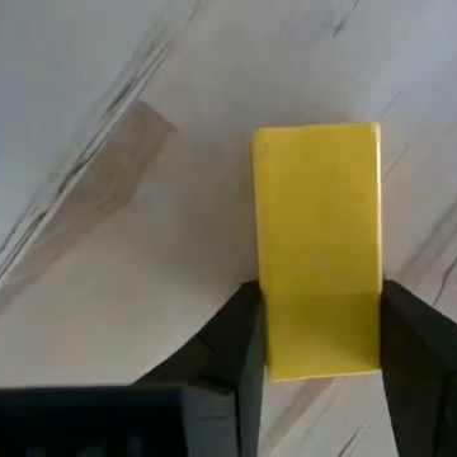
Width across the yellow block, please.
2.8 cm wide.
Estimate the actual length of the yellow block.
5.8 cm end to end.
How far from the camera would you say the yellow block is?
The camera is 9.1 cm from the yellow block.
